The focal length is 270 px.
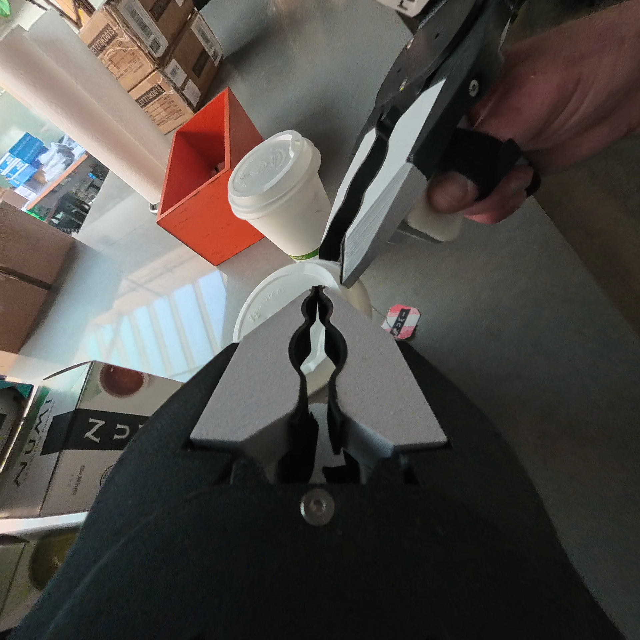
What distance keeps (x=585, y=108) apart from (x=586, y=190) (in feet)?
5.351

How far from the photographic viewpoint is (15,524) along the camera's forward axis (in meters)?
0.147

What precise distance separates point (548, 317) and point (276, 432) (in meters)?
0.221

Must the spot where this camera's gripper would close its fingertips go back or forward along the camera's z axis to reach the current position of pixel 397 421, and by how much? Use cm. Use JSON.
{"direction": "back", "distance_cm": 8.3}

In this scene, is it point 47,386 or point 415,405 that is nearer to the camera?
point 415,405

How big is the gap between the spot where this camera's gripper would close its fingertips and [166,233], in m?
0.564

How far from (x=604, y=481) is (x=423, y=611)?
0.627 feet

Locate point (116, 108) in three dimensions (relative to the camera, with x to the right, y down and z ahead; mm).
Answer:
(-374, -389, 494)

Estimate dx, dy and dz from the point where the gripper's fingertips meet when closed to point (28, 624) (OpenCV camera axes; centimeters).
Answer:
(-4.4, 6.1, -11.2)

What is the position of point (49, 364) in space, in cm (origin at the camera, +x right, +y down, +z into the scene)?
(-58.9, 9.6, 58.5)

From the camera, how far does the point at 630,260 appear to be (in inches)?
41.58

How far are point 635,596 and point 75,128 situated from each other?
85.1 cm

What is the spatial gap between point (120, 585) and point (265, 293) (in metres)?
0.150

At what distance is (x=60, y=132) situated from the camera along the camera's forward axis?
4106mm

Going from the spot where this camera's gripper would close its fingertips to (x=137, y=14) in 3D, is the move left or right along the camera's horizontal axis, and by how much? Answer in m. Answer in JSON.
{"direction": "left", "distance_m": 0.453}

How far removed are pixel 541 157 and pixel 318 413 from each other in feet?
0.802

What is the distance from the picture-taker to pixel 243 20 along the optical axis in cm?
105.8

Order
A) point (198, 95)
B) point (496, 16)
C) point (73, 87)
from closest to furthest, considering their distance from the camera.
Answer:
point (496, 16) < point (73, 87) < point (198, 95)

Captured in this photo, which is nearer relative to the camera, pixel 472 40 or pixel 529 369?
pixel 472 40

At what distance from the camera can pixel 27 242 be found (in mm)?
794

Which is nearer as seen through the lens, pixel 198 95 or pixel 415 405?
pixel 415 405

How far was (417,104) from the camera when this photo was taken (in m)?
0.134

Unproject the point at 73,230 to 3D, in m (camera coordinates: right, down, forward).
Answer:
(-3.373, -1.227, 3.669)

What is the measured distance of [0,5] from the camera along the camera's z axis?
2.025 m

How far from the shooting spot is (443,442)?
6.4 centimetres

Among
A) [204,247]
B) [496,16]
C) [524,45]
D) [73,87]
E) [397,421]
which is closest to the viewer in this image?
[397,421]

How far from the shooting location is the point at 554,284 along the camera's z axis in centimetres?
20.3
